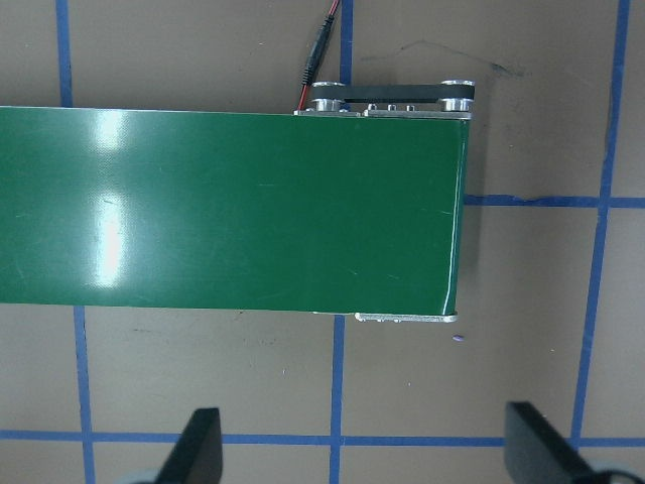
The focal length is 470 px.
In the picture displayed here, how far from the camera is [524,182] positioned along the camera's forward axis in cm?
42.1

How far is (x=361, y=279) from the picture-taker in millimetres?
365

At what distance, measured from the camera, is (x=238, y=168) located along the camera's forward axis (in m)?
0.352

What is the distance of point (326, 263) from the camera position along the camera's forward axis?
0.363 metres

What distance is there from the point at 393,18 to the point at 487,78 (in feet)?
0.315

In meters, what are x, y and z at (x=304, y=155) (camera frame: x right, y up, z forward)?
(-0.016, 0.064, 0.350)

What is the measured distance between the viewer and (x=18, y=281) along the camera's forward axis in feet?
1.188

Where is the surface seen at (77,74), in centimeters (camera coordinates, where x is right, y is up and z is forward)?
(-21.6, 14.5, 40.2)

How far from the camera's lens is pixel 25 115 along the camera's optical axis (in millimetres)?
345

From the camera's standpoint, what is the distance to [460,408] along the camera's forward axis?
0.457m

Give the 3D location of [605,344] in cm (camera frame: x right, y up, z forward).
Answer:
(26.8, -9.9, 44.8)

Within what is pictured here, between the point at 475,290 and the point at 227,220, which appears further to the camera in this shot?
the point at 475,290

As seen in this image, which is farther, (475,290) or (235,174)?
(475,290)

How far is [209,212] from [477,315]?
264 mm

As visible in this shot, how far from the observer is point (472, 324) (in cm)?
44.3

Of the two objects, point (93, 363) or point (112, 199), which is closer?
point (112, 199)

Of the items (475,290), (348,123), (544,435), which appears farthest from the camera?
(475,290)

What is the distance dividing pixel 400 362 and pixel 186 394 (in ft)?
0.687

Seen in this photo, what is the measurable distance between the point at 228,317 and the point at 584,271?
33.6 centimetres

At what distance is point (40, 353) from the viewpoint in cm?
44.5

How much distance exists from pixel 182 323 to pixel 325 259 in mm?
168

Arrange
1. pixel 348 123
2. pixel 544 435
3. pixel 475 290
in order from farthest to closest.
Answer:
pixel 475 290, pixel 348 123, pixel 544 435

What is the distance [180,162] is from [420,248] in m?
0.195
